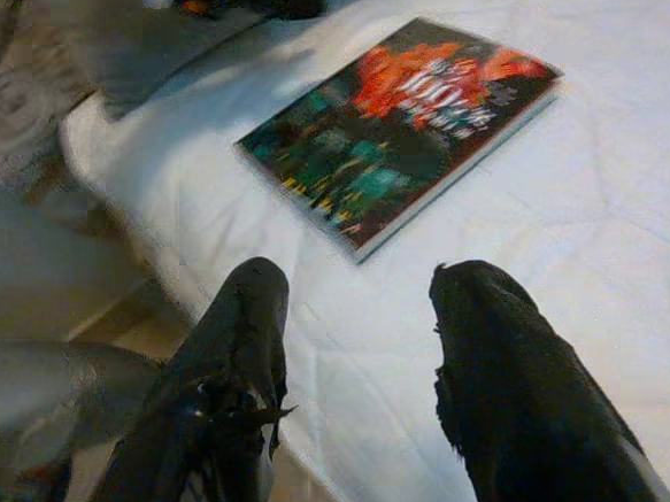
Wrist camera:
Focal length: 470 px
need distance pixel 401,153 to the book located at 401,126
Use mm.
24 millimetres
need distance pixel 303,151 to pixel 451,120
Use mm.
103 millimetres
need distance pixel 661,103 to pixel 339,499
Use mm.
317 millimetres
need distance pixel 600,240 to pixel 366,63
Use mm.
218 millimetres
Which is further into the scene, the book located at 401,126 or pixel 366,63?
Pixel 366,63
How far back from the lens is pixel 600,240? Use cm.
25.8 centimetres
